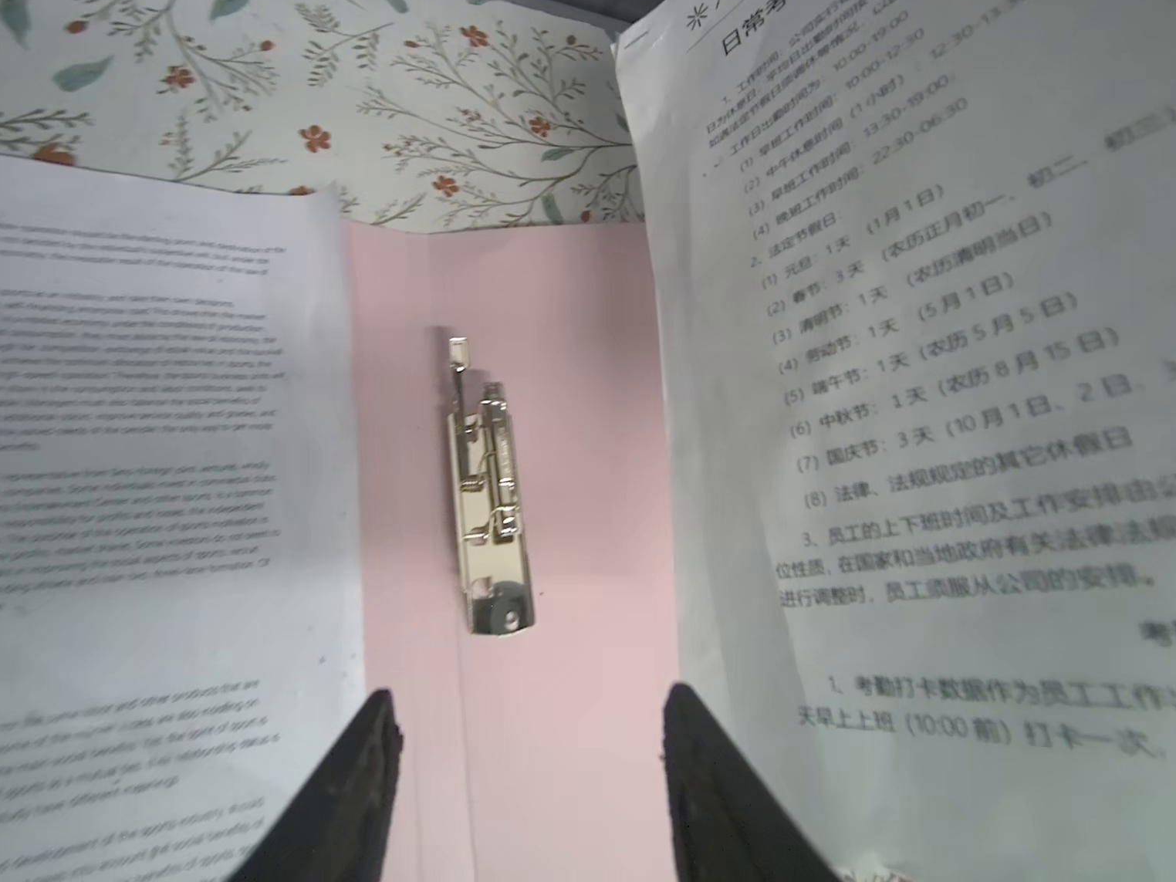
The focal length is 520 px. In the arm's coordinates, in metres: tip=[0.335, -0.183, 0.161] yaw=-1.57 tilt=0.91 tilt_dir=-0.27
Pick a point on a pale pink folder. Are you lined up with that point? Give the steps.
Pale pink folder: at (531, 796)
Spot straight below the gripper: (413, 683)
Gap right in the picture: about 0.053 m
Gap up in the picture: about -0.043 m
Picture right, in the arm's axes = (cos(yaw), sin(yaw)) = (cos(-1.57), sin(-1.57)) = (0.001, -1.000)
Picture up, in the arm's axes = (-sin(yaw), cos(yaw)) = (1.000, 0.001)
Move = gap right * picture right + gap up * picture up = 0.053 * (0.001, -1.000) + (-0.043) * (1.000, 0.001) = (-0.043, -0.053) m
New position = tip + move = (0.335, -0.183) + (-0.043, -0.053) = (0.292, -0.236) m
Length of the move = sqrt((-0.043)^2 + (-0.053)^2) = 0.068 m
Lined up (within 0.02 m)? 0.068 >= 0.02, so no
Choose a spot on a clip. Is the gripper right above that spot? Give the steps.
Clip: at (484, 468)
Spot straight below the gripper: (413, 683)
Gap right in the picture: about 0.027 m
Gap up in the picture: about 0.088 m
Picture right, in the arm's axes = (cos(yaw), sin(yaw)) = (cos(-1.57), sin(-1.57)) = (0.001, -1.000)
Picture up, in the arm's axes = (-sin(yaw), cos(yaw)) = (1.000, 0.001)
Move = gap right * picture right + gap up * picture up = 0.027 * (0.001, -1.000) + 0.088 * (1.000, 0.001) = (0.088, -0.027) m
New position = tip + move = (0.335, -0.183) + (0.088, -0.027) = (0.423, -0.210) m
Length of the move = sqrt(0.088^2 + (-0.027)^2) = 0.092 m
Lined up (within 0.02 m)? 0.092 >= 0.02, so no
